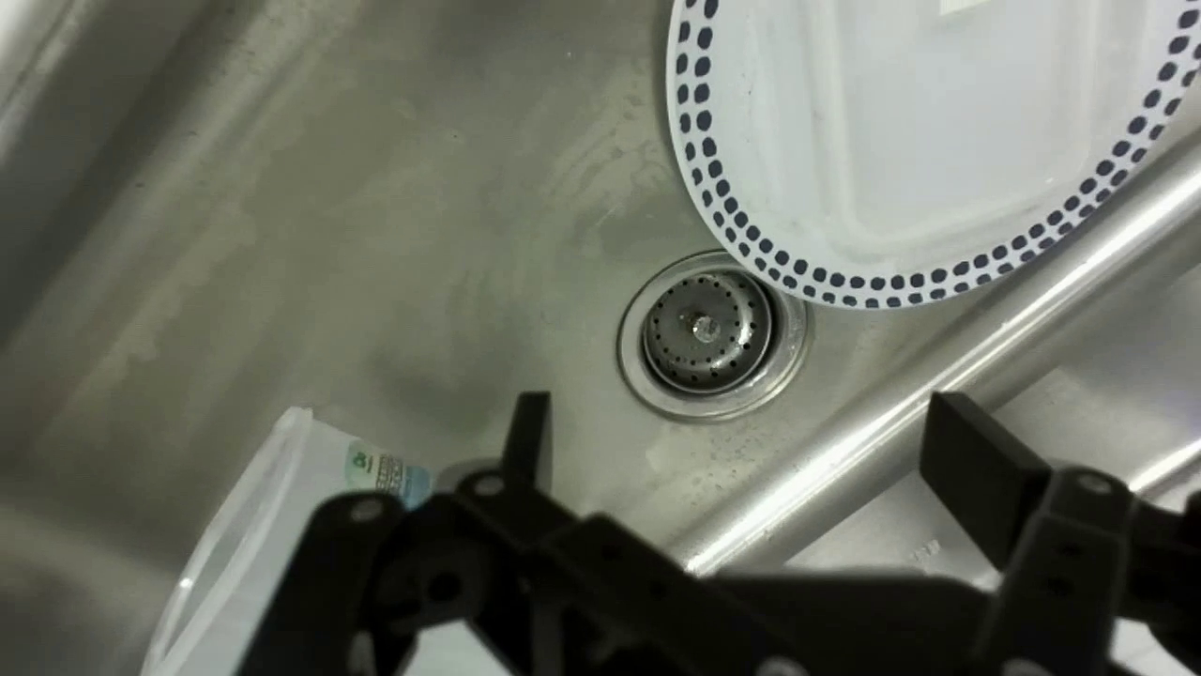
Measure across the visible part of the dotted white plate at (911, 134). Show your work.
Physical size: about 25.3 cm
Opposite edges: (676, 154), (1145, 154)
Size in the image = 1145 - 676 = 469 px
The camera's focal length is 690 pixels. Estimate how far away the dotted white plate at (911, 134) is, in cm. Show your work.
Distance from the camera = focal length * physical size / size in the image = 690 * 25.3 / 469 = 37.2 cm
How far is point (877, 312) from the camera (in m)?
0.42
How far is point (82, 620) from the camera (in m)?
0.38
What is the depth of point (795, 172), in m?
0.35
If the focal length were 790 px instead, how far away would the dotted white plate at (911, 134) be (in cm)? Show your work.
Distance from the camera = focal length * physical size / size in the image = 790 * 25.3 / 469 = 42.6 cm
